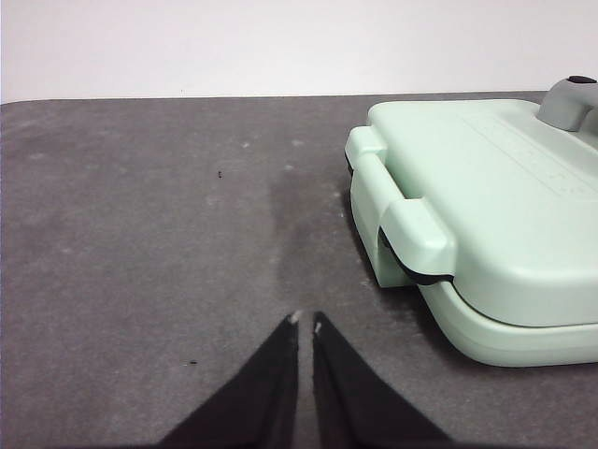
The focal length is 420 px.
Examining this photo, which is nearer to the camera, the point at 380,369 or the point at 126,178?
the point at 380,369

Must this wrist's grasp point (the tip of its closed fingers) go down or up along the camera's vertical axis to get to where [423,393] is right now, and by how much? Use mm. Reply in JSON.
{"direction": "down", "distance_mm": 65}

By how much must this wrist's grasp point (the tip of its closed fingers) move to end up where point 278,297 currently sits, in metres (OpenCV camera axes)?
(-0.020, 0.022, 0.177)

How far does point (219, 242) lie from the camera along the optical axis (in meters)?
0.353

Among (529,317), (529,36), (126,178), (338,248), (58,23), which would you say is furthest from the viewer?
(529,36)

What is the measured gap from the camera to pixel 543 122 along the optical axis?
34.7 centimetres

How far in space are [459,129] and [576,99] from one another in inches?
3.25

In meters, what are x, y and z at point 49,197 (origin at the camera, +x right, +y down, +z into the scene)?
(-0.245, -0.026, 0.407)

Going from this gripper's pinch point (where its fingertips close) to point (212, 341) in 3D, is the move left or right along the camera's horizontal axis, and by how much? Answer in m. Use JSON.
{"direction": "left", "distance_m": 0.059}

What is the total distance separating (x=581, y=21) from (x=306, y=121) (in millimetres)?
500

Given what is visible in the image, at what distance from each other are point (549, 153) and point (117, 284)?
31.8 cm

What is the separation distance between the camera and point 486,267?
20.5 centimetres

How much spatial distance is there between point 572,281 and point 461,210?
6.4 cm

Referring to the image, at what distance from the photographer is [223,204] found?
1.326ft

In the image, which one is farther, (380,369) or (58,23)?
(58,23)

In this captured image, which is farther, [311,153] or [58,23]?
[58,23]

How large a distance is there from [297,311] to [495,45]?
0.630 metres

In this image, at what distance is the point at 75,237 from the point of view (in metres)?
0.354

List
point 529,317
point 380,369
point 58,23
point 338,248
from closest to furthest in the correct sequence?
point 529,317 → point 380,369 → point 338,248 → point 58,23

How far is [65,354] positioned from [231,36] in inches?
20.86

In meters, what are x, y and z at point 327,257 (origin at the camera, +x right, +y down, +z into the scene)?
(0.017, 0.026, 0.339)

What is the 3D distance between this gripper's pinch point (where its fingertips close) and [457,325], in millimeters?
133

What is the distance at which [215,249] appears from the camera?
0.346 m

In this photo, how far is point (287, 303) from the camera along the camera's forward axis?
29.6 centimetres

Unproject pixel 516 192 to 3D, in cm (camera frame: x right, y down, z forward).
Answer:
(12.3, -1.9, 25.0)

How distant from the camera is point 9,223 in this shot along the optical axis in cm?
37.0

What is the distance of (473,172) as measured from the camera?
10.67 inches
